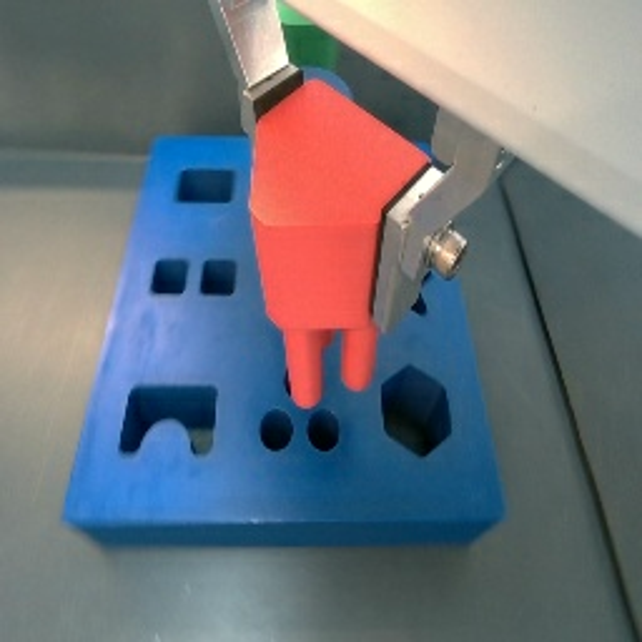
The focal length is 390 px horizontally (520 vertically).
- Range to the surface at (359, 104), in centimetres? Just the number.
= 36.0
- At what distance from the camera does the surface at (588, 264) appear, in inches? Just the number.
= 11.8
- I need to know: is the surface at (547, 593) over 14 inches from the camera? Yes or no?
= No
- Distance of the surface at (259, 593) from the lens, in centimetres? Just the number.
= 22.8
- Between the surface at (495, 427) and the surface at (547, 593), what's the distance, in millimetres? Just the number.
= 80
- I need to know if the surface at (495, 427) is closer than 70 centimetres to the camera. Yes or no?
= Yes
